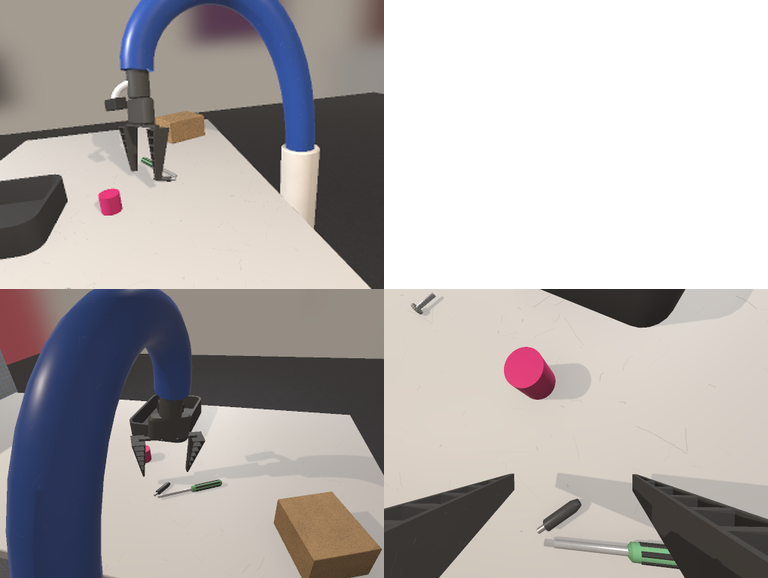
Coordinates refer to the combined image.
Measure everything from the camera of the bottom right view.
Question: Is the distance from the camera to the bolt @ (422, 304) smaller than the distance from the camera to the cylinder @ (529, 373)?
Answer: nope

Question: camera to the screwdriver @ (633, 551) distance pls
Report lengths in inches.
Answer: 5.4 in

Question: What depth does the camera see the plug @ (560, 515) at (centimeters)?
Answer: 15.3 cm

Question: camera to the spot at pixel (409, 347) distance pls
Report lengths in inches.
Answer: 8.7 in

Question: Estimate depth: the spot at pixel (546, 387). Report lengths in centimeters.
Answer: 16.3 cm

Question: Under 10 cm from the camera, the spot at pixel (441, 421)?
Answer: nope

